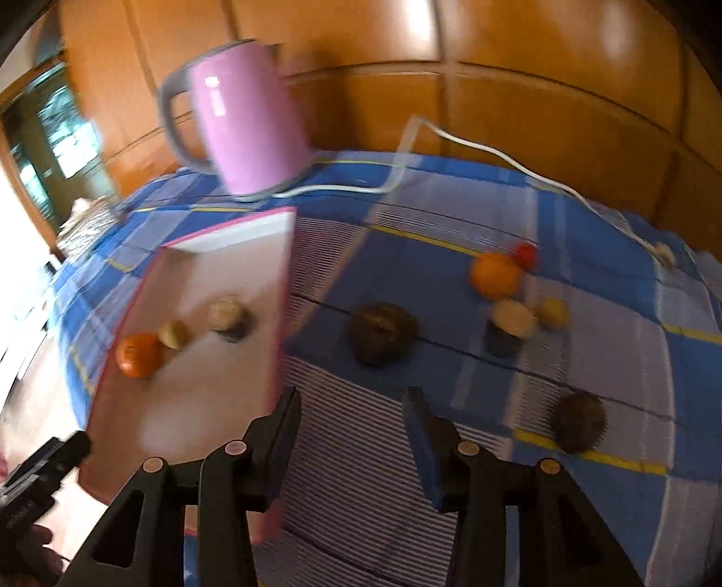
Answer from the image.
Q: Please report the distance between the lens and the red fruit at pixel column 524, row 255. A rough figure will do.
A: 22 centimetres.
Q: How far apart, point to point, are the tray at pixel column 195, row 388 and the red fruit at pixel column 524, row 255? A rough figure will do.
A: 30 centimetres.
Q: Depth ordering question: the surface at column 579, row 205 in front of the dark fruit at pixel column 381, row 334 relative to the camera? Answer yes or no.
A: No.
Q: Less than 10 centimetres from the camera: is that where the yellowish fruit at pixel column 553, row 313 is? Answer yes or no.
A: No.
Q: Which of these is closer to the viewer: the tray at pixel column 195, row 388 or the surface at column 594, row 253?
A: The tray at pixel column 195, row 388.
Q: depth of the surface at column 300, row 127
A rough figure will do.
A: 35 centimetres.
